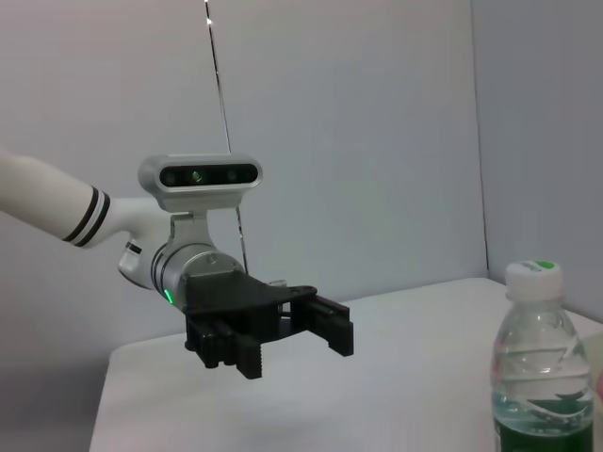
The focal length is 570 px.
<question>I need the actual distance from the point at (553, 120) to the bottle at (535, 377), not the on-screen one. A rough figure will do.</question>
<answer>19 in</answer>
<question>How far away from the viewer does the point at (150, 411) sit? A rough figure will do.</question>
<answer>24 in</answer>
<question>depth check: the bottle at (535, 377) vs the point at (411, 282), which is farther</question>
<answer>The point at (411, 282)</answer>
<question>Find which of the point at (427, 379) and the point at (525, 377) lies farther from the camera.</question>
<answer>The point at (427, 379)</answer>
